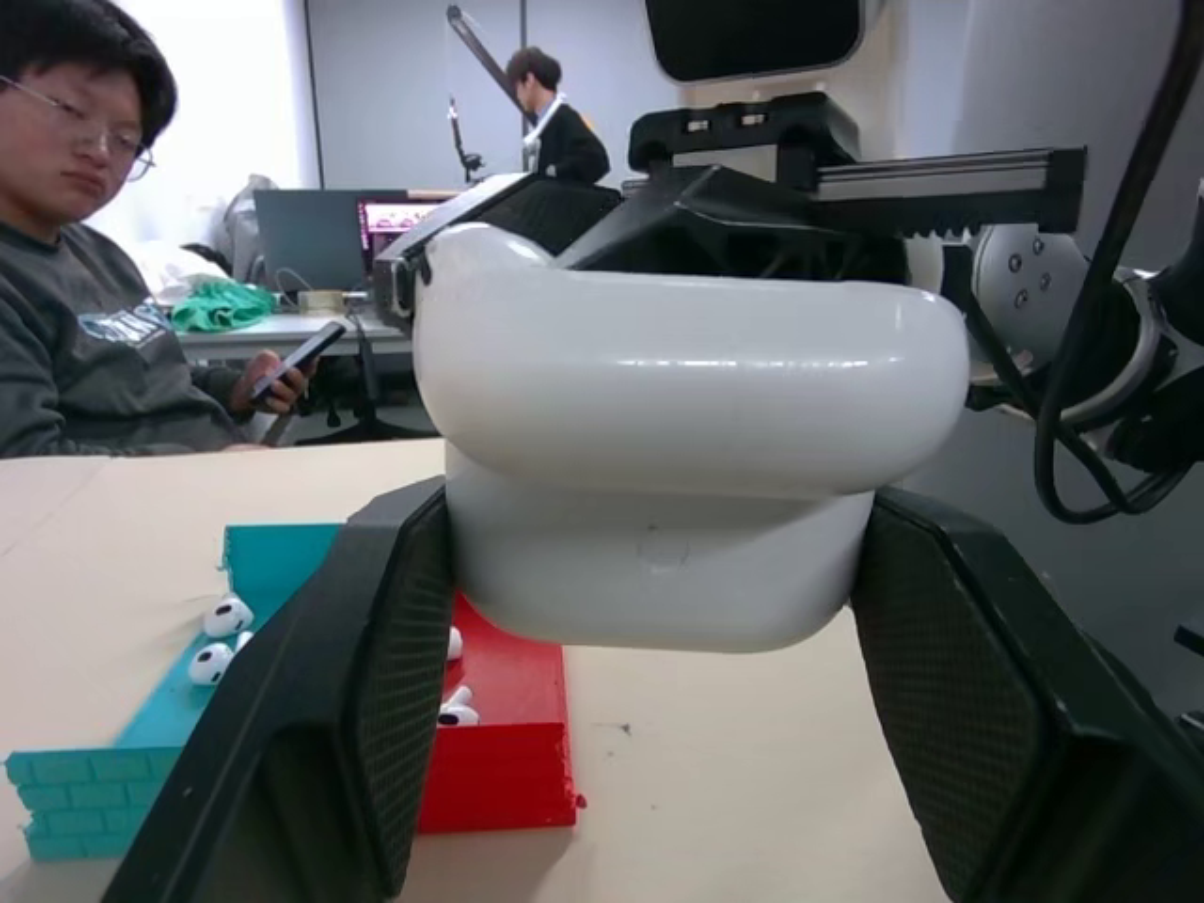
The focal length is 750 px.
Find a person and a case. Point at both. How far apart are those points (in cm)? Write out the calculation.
Person: at (95, 283), depth: about 87.7 cm
Case: at (687, 454), depth: about 7.0 cm
Difference across the image: about 64.0 cm
Depth difference = 87.7 - 7.0 = 80.7 cm
Distance = sqrt(difference across the image^2 + depth difference^2) = sqrt(64.0^2 + 80.7^2) = 103.0 cm
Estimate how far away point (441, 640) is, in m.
0.09
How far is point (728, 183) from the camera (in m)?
0.11
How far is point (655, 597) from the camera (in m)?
0.09
